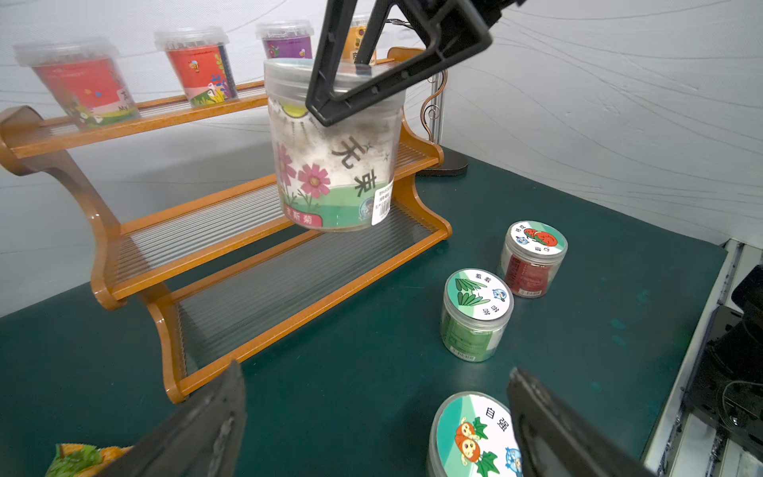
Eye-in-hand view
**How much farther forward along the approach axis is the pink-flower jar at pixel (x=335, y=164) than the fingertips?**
105mm

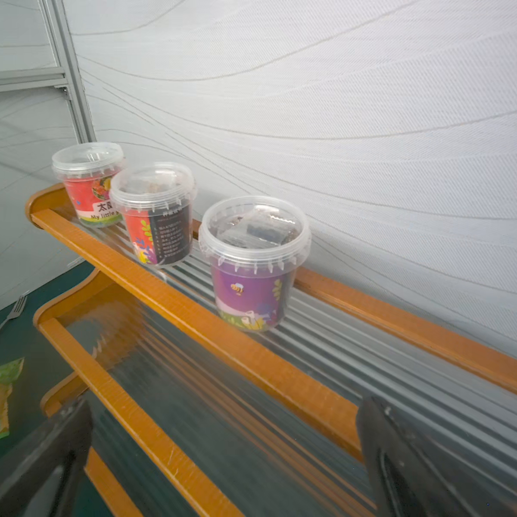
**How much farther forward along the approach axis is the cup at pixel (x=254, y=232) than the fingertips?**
112mm

